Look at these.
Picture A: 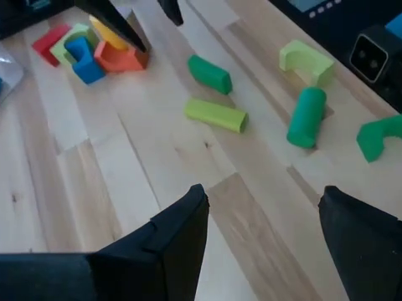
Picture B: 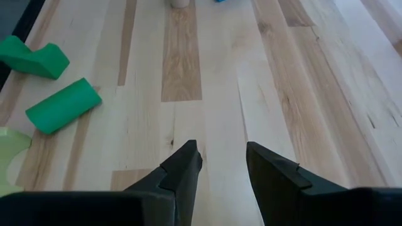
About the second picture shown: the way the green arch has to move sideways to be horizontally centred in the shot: right.
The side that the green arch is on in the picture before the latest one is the right.
